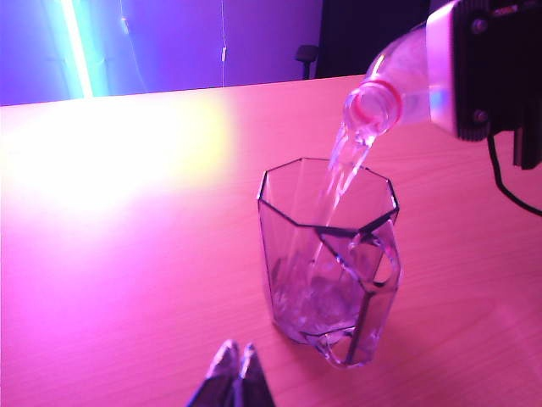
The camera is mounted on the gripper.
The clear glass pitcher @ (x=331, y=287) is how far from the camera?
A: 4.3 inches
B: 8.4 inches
B
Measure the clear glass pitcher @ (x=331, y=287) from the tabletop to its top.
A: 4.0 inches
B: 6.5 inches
A
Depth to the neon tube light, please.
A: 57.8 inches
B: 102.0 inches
A
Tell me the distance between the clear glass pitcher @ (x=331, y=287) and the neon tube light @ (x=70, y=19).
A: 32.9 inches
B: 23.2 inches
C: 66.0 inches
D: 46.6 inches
C
